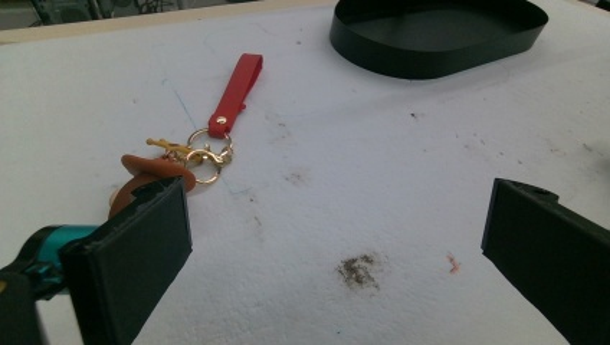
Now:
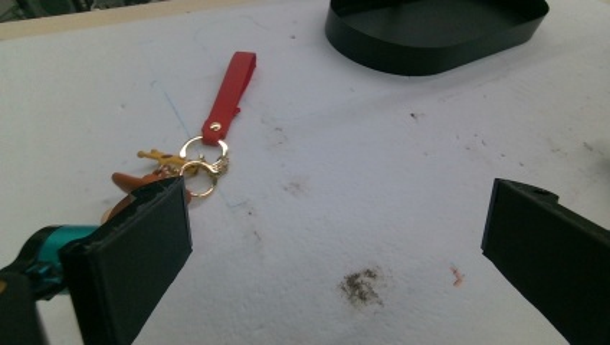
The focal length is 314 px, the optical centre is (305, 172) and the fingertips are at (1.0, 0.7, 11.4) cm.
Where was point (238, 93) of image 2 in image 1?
[244, 91]
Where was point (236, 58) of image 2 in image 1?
[243, 59]
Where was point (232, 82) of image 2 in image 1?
[238, 81]
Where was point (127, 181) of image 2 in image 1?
[136, 162]
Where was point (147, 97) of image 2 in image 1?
[157, 92]
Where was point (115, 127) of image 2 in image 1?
[126, 118]
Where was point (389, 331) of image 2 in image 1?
[384, 313]
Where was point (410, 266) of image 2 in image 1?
[407, 253]
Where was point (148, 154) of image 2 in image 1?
[157, 142]
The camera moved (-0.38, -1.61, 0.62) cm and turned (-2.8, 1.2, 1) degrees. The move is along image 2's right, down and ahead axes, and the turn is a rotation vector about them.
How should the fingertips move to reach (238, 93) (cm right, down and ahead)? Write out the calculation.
In image 1: (244, 91)
Lens distortion: small
With the camera's turn undone = (244, 91) rotated by (2.8, -1.2, -1) degrees = (235, 75)
Parallax in y = 75 - 93 = -18 px
Pixels from centre = 75 - 172 = -97 px
Depth = (focal length × move down - pixels from centre × move ahead) / parallax = (314 × (-1.61) - (-97) × 0.62) / (-18) = (-505.54 - (-60.14)) / (-18) = -445.4 / (-18) = 24.7 cm
Right of the camera = (x - centre x) × depth / focal length = (238 - 305) × 24.7 / 314 = -5.3 cm
Down from the camera = (y - centre y) × depth / focal length = (93 - 172) × 24.7 / 314 = -6.2 cm
Offset = (right, down, depth) - fingertips = (-5.3, -6.2, 24.7) - (1.0, 0.7, 11.4) = (-6.3, -6.9, 13.3) cm
Is that point where the fingertips would close? no
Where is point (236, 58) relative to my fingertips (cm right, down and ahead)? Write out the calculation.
In image 1: (243, 59)
Lens distortion: small
With the camera's turn undone = (243, 59) rotated by (2.8, -1.2, -1) degrees = (233, 42)
Parallax in y = 42 - 58 = -16 px
Pixels from centre = 42 - 172 = -130 px
Depth = (focal length × move down - pixels from centre × move ahead) / parallax = (314 × (-1.61) - (-130) × 0.62) / (-16) = (-505.54 - (-80.6)) / (-16) = -424.94 / (-16) = 26.6 cm
Right of the camera ≈ -5.9 cm
Down from the camera ≈ -9.8 cm
Offset = (right, down, depth) - fingertips = (-5.9, -9.8, 26.6) - (1.0, 0.7, 11.4) = (-6.9, -10.5, 15.2) cm
Is that point where the fingertips would close? no
